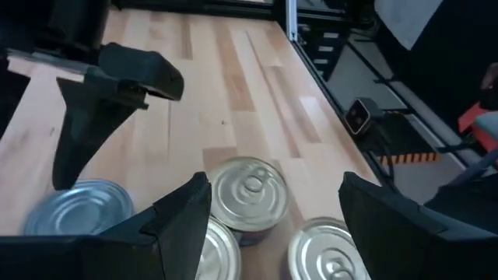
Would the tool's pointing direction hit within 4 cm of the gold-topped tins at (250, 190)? No
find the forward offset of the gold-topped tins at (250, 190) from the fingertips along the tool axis Close to 127 mm.
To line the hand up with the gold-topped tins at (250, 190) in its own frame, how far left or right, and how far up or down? Move 11 mm left and 78 mm down.
